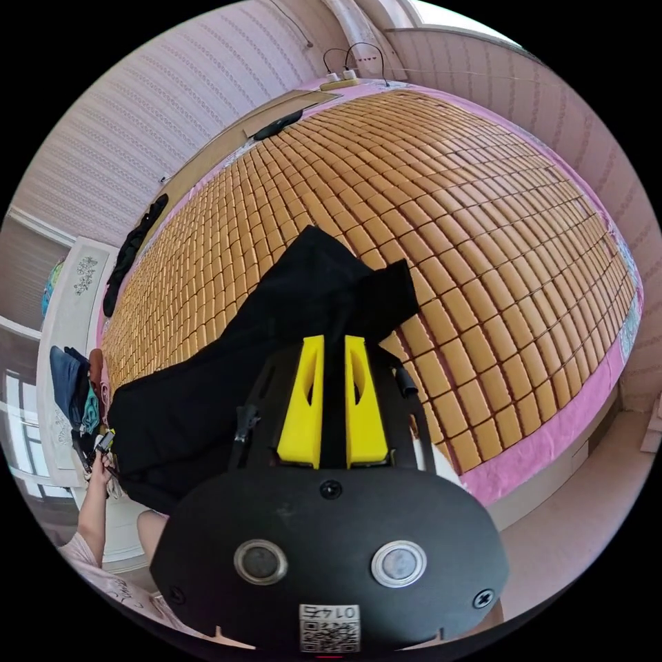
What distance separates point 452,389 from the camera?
about 154 millimetres
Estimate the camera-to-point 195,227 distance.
about 374 millimetres
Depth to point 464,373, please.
about 152 millimetres
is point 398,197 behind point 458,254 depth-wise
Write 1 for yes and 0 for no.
1
